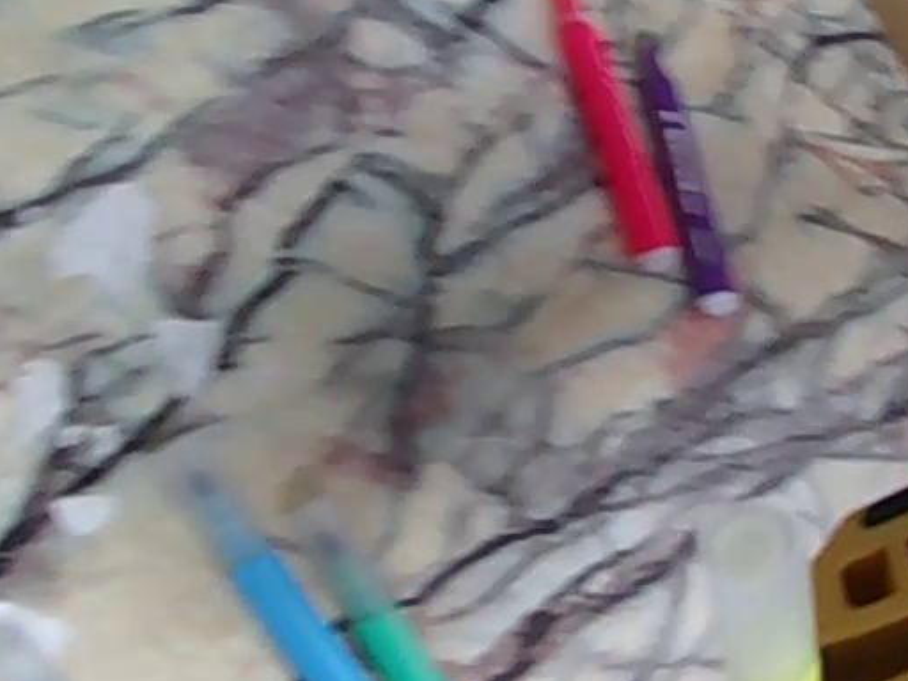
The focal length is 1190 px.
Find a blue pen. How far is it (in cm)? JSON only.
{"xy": [300, 632], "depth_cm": 28.4}
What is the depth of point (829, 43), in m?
0.63
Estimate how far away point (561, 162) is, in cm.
43.9
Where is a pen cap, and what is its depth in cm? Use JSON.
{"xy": [756, 555], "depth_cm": 16.0}
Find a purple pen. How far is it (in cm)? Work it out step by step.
Location: (662, 101)
Edges: (647, 43), (721, 315)
Span in the image = √((721 − 647)² + (315 − 43)²) = 282 px
Physical span ≈ 11.8 cm
Distance = focal length × physical span ÷ span in the image = 1190 × 11.8 ÷ 282 = 49.8 cm
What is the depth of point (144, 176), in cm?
31.0
